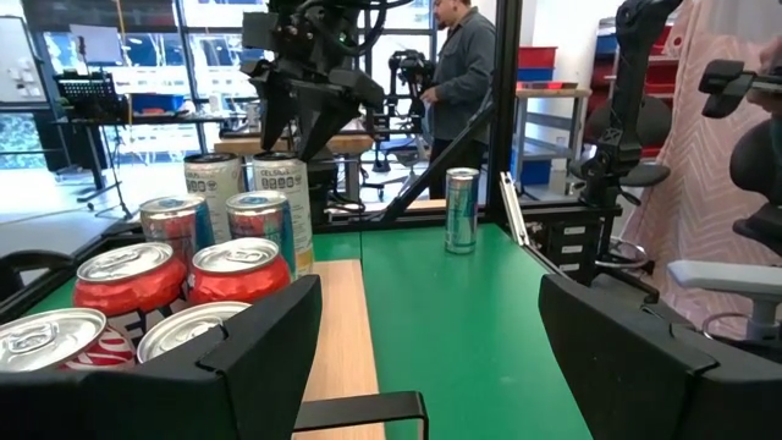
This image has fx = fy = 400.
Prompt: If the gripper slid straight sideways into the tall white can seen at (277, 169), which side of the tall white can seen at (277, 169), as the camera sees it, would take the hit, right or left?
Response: Right

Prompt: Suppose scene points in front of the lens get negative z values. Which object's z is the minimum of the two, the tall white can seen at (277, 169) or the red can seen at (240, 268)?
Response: The tall white can

